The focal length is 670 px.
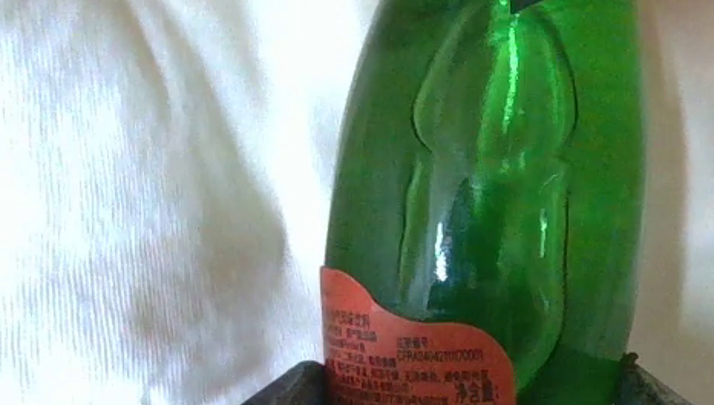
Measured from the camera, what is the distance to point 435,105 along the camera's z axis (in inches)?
4.79

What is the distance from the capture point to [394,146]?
125 millimetres

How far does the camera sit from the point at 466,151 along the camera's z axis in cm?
11.8

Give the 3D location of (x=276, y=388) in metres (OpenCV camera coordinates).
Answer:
(-0.015, 0.035, 0.126)

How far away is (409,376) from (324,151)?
77mm

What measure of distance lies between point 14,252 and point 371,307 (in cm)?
11.5

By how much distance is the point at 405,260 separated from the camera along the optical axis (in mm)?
121

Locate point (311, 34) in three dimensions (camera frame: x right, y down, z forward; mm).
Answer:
(-11, -43, 181)

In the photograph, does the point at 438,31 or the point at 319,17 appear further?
the point at 319,17

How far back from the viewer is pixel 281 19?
0.184 metres

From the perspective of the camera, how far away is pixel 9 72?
19.2 cm

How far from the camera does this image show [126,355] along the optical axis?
18.6cm

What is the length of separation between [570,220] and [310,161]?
0.269ft

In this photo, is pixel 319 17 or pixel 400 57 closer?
pixel 400 57

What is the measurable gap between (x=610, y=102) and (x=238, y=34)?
0.103 metres

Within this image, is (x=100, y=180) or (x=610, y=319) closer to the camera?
(x=610, y=319)

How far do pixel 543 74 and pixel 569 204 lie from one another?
0.94 inches

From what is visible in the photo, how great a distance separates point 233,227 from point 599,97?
0.104m

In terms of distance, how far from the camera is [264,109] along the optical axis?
0.184 metres

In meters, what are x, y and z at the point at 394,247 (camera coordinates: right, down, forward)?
(0.007, 0.008, 0.123)

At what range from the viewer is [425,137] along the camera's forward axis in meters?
0.122
